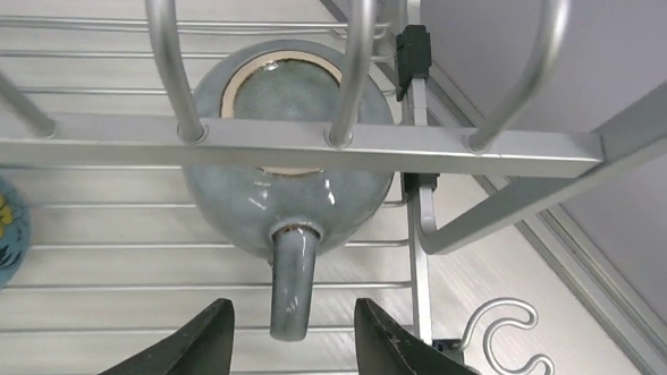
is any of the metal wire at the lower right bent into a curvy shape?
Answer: Yes, there's a wire with curvy bends at the lower right.
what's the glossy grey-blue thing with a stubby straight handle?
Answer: An upside-down ceramic bowl with a handle
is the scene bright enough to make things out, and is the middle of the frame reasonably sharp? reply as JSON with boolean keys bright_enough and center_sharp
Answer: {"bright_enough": true, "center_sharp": true}
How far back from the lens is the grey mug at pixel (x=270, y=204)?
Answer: The camera is separated from the grey mug at pixel (x=270, y=204) by 0.169 meters.
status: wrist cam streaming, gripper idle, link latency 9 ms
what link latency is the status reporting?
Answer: The reported link latency is 9 ms.
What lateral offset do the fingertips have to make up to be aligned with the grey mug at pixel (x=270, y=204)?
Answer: Lining my fingers up with the grey mug at pixel (x=270, y=204) takes a sideways move of 0.009 meters left.
